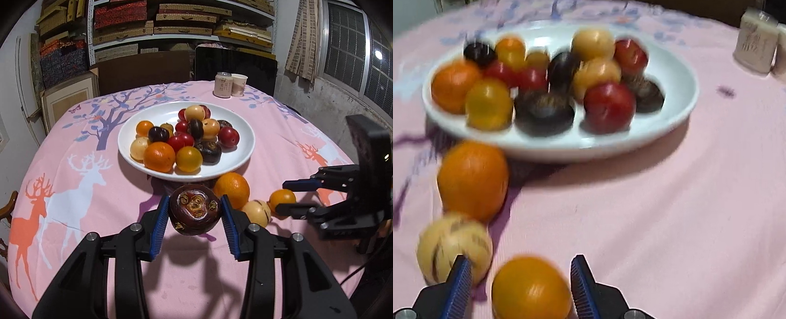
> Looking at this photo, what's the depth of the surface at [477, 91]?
about 20.0 cm
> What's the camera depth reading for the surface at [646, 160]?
about 21.1 cm
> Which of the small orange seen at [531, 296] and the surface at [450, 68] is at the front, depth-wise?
the small orange seen at [531, 296]
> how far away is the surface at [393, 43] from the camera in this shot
about 41.0 cm
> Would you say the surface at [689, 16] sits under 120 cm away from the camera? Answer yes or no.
yes
